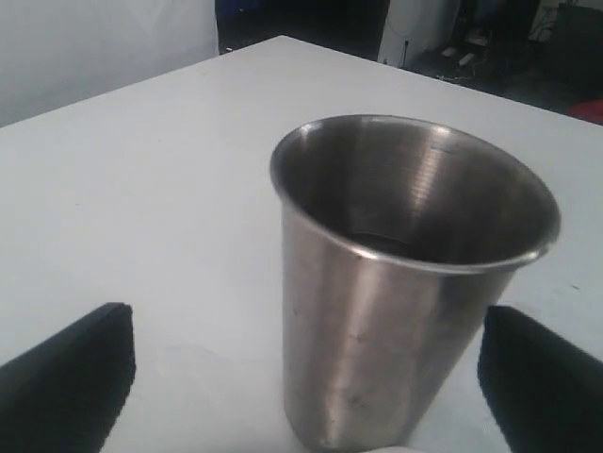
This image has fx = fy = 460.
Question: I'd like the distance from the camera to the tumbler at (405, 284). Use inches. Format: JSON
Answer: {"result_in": 5}

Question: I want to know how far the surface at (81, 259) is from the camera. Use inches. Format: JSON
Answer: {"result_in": 11}

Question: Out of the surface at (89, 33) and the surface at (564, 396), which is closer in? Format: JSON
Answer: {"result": "surface at (564, 396)"}

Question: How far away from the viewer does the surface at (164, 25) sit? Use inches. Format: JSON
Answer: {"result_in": 22}

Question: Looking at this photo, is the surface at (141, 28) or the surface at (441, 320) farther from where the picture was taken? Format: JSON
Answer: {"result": "surface at (141, 28)"}

